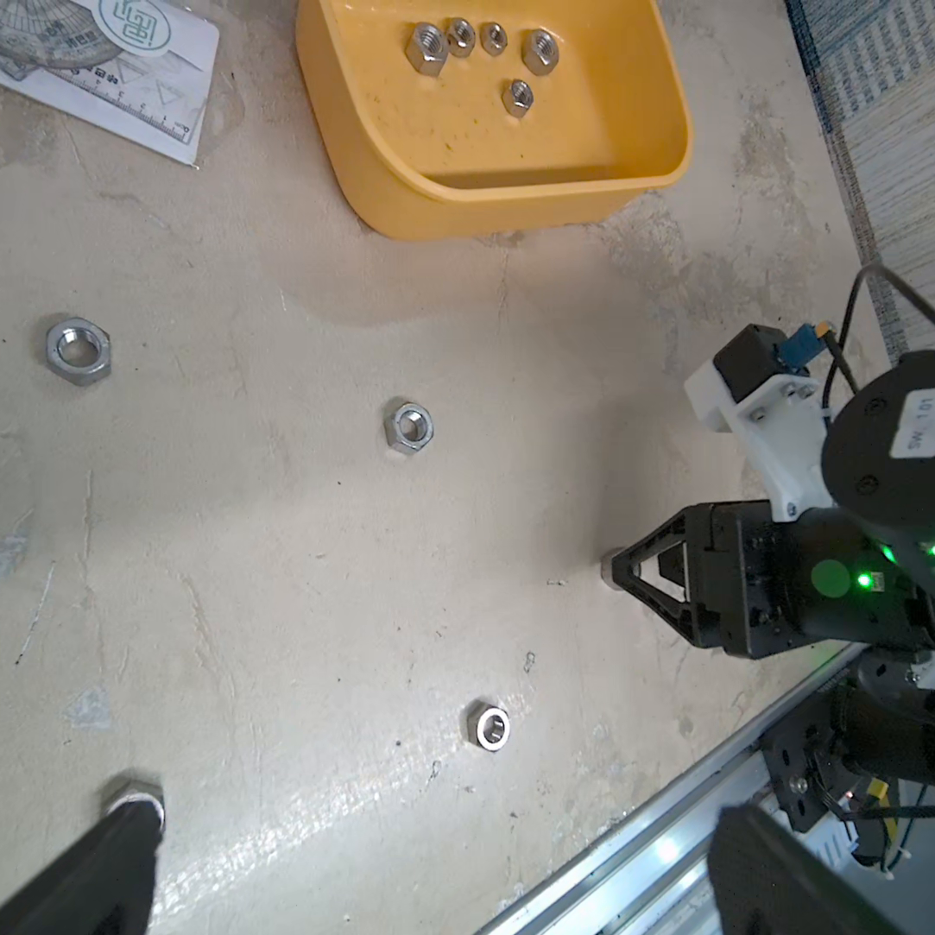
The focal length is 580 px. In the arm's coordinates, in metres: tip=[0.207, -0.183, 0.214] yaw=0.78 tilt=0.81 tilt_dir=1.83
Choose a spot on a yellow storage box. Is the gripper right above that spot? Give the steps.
Yellow storage box: at (577, 163)
Going straight down, the gripper lands at: (247, 704)
Error right in the picture ≈ 0.196 m
Error up in the picture ≈ 0.332 m
Picture right, in the arm's axes = (cos(yaw), sin(yaw)) = (cos(0.78), sin(0.78)) = (0.711, 0.703)
Picture up, in the arm's axes = (-sin(yaw), cos(yaw)) = (-0.703, 0.711)
Move = error right × picture right + error up × picture up = 0.196 × (0.711, 0.703) + 0.332 × (-0.703, 0.711) = (-0.094, 0.374) m
Goal = tip + move = (0.207, -0.183) + (-0.094, 0.374) = (0.113, 0.191) m
Distance to move = √((-0.094)² + 0.374²) = 0.386 m
Lined up (within 0.02 m)? 0.386 ≥ 0.02, so no
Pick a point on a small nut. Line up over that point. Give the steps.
Small nut: at (427, 45)
Going straight down, the gripper lands at: (247, 704)
Error right in the picture ≈ 0.079 m
Error up in the picture ≈ 0.363 m
Picture right, in the arm's axes = (cos(yaw), sin(yaw)) = (cos(0.78), sin(0.78)) = (0.711, 0.703)
Picture up, in the arm's axes = (-sin(yaw), cos(yaw)) = (-0.703, 0.711)
Move = error right × picture right + error up × picture up = 0.079 × (0.711, 0.703) + 0.363 × (-0.703, 0.711) = (-0.199, 0.314) m
Goal = tip + move = (0.207, -0.183) + (-0.199, 0.314) = (0.008, 0.131) m
Distance to move = √((-0.199)² + 0.314²) = 0.372 m
Lined up to begin with (within 0.02 m)? 0.372 ≥ 0.02, so no
